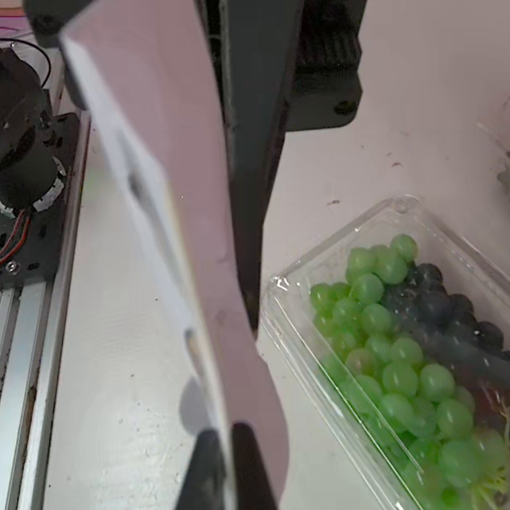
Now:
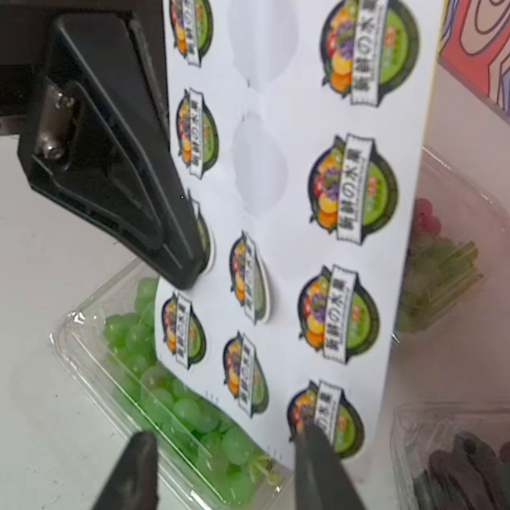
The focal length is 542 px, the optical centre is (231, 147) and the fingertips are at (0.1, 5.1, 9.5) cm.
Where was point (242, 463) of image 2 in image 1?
[462, 487]
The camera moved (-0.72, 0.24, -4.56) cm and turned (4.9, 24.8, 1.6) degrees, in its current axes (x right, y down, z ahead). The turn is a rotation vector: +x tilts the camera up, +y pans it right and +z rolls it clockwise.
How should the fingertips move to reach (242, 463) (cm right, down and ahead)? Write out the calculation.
In image 1: (462, 487)
Lens distortion: small
Without the rotation = (462, 487) rotated by (-4.9, -24.8, -1.6) degrees = (230, 519)
Shift in y = 519 − 463 = 56 px
Pixels from centre = 519 − 147 = 372 px
Depth = (focal length × move down − pixels from centre × move ahead) ÷ shift = (542 × 0.24 − 372 × (-4.56)) ÷ 56 = (130.08 − (-1696.32)) ÷ 56 = 1826.4 ÷ 56 = 32.6 cm
Right of the camera ≈ 0.7 cm
Down from the camera ≈ 17.7 cm
From the fingertips = (right, down, depth) − fingertips = (0.7, 17.7, 32.6) − (0.1, 5.1, 9.5) = (0.6, 12.6, 23.1) cm
Would the fingertips close on that exact spot? no
